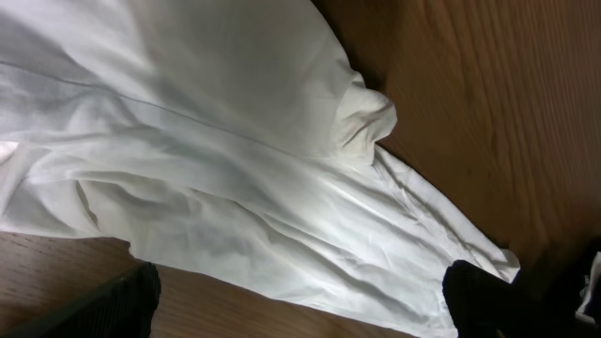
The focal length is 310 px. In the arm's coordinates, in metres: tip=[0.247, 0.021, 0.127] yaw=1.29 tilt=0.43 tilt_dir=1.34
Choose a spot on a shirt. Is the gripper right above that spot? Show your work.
Shirt: pixel (236, 141)
Going straight down, the gripper lands at: (216, 140)
Offset right in the image ~ 0.013 m
Offset up in the image ~ -0.002 m
Image right, in the arm's axes = (cos(yaw), sin(yaw)) = (cos(1.29), sin(1.29)) = (0.277, 0.961)
Image up, in the arm's axes = (-sin(yaw), cos(yaw)) = (-0.961, 0.277)
Move = offset right * image right + offset up * image up = 0.013 * (0.277, 0.961) + (-0.002) * (-0.961, 0.277) = (0.006, 0.012) m
Goal = tip + move = (0.247, 0.021) + (0.006, 0.012) = (0.253, 0.033) m
Length of the move = sqrt(0.006**2 + 0.012**2) = 0.013 m
Lined up (within 0.02 m)? 0.013 < 0.02, so yes
